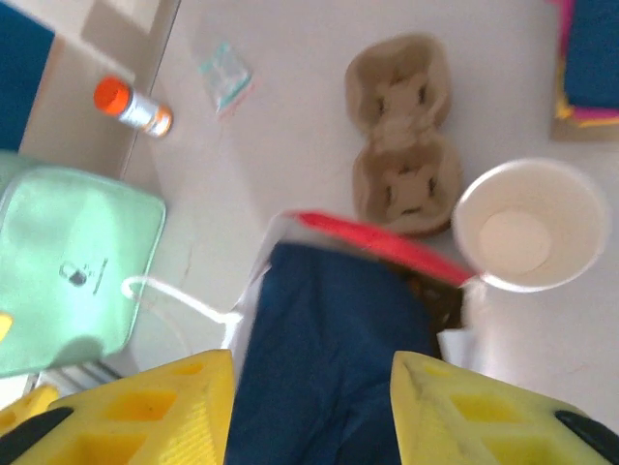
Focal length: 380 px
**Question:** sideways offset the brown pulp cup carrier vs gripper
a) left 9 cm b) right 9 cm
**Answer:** b)

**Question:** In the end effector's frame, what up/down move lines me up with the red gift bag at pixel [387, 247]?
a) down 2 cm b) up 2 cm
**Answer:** a)

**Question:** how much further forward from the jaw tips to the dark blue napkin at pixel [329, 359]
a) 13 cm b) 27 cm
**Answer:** a)

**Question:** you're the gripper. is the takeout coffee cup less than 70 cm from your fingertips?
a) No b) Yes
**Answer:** b)

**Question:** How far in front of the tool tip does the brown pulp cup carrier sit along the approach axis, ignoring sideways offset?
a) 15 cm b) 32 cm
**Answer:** b)

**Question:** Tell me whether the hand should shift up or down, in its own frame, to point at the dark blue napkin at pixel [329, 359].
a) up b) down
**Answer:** b)

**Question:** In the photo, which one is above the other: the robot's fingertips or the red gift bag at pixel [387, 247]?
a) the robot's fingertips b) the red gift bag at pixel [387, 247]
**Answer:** b)

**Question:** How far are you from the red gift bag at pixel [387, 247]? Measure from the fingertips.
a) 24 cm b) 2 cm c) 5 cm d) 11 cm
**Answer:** d)

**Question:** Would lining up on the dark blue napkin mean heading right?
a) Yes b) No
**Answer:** a)

